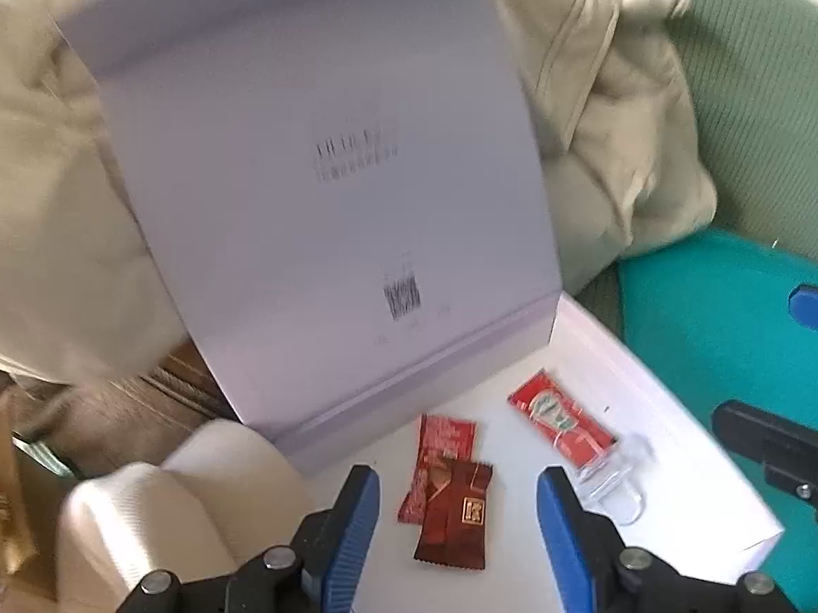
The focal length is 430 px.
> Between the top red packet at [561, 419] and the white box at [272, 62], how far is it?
0.272m.
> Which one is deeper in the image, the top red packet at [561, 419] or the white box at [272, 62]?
The top red packet.
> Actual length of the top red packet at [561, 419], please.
0.073m.
